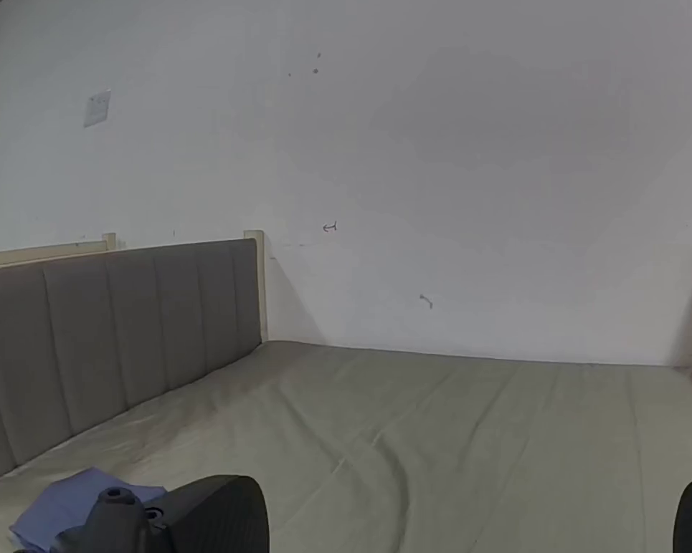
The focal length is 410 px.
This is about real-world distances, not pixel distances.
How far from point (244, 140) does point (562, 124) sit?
1.11 m

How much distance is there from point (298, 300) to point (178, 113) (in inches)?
37.64

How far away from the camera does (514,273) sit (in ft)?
3.81

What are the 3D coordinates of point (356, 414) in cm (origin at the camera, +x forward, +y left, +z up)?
(85.7, -1.2, -29.6)

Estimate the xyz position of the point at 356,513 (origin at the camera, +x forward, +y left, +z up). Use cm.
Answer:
(52.6, 0.3, -33.7)

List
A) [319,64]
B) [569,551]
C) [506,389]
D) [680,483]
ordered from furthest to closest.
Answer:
[319,64] → [506,389] → [680,483] → [569,551]

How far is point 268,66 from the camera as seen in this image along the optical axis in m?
1.42

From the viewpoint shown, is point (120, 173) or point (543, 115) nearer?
point (543, 115)

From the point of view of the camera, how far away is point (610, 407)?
2.508ft

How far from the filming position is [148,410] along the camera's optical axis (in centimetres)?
87.9

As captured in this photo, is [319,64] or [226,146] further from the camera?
[226,146]

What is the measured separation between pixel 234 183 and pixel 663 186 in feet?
4.85

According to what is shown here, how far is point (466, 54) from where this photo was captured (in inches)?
44.91

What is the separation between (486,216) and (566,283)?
12.68 inches

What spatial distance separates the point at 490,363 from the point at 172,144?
1508mm

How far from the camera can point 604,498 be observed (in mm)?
465

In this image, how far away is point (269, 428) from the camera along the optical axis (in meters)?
0.80

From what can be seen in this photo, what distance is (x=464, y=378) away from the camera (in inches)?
40.67

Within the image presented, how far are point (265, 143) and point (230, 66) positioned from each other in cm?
39.2

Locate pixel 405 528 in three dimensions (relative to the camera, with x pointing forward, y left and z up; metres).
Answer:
(0.484, -0.061, -0.341)

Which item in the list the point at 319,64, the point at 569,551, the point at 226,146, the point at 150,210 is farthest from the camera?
the point at 150,210

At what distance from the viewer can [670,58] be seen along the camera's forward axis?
0.88 metres
